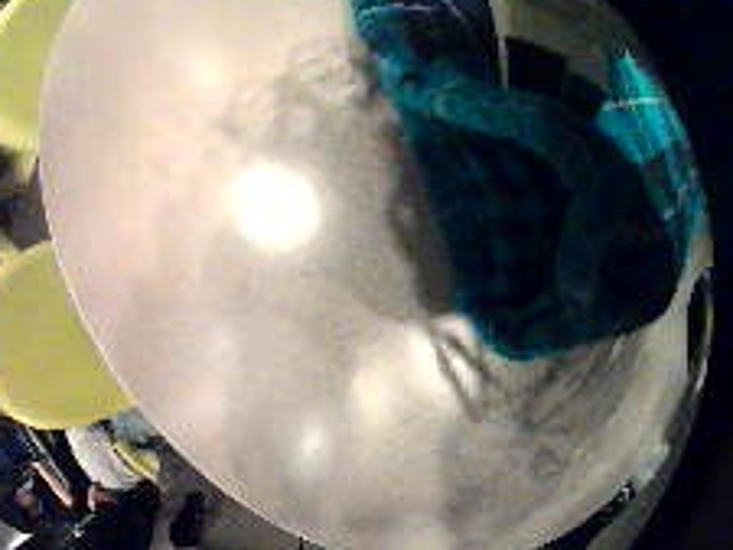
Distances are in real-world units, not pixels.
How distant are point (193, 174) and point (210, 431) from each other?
114 mm

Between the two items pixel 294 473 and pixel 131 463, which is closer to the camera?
pixel 294 473

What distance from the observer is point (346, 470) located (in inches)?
3.47

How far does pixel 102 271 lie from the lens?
0.068 metres

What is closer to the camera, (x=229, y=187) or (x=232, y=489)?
(x=229, y=187)

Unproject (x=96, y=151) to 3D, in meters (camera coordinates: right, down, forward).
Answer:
(-0.113, -0.060, 0.056)

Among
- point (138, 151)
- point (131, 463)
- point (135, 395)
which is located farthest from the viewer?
point (131, 463)

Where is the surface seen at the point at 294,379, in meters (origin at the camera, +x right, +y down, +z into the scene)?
(-0.023, 0.037, 0.078)

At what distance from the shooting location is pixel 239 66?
0.184 feet

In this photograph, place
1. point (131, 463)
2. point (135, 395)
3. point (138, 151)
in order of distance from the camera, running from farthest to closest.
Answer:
1. point (131, 463)
2. point (135, 395)
3. point (138, 151)

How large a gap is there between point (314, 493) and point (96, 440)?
1.338m

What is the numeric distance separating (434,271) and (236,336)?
6.8 centimetres

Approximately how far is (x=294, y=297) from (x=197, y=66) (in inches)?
3.52

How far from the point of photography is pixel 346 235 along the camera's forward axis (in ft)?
0.224

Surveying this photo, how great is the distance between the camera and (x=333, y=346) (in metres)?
0.075

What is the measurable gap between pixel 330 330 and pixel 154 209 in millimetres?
77

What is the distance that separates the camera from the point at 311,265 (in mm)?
70

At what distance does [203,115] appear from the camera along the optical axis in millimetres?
59

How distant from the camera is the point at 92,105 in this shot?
5.0cm

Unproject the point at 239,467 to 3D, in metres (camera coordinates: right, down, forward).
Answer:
(-0.056, 0.099, 0.090)

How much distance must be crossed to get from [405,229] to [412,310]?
2.3 cm

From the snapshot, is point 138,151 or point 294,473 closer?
point 138,151

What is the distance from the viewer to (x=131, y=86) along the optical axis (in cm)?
5.2
